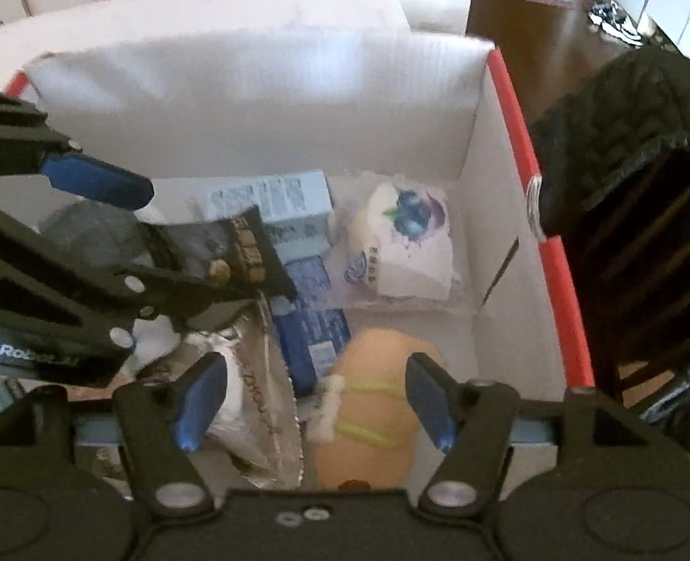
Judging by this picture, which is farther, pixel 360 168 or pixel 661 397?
pixel 661 397

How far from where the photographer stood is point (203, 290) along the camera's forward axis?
0.195 metres

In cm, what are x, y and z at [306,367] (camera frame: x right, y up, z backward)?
(-1.9, -4.2, -21.9)

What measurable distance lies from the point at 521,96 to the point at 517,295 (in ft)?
5.343

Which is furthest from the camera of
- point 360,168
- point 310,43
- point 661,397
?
point 661,397

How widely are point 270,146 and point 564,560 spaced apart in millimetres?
268

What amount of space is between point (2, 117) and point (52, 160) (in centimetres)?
3.1

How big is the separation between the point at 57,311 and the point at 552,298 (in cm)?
15.1

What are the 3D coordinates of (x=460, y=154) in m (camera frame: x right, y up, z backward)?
(0.073, 0.077, -0.274)

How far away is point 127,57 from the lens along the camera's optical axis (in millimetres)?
212

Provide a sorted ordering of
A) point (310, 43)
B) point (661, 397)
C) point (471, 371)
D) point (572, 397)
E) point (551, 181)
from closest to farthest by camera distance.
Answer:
point (572, 397)
point (310, 43)
point (471, 371)
point (661, 397)
point (551, 181)

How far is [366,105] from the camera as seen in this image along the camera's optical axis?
24.5 cm

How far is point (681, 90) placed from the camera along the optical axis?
36.4 centimetres

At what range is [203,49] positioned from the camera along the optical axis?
214mm

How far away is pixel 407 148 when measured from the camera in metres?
0.273

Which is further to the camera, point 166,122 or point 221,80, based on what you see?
point 166,122

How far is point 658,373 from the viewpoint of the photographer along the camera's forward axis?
1.528 feet

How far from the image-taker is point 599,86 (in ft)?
1.520

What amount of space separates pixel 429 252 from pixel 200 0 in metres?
0.422

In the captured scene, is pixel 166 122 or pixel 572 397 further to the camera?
pixel 166 122

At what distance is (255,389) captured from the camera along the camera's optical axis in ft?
0.654

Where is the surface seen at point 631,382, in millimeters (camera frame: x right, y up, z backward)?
(388, -143, -527)

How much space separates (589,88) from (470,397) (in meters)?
0.544
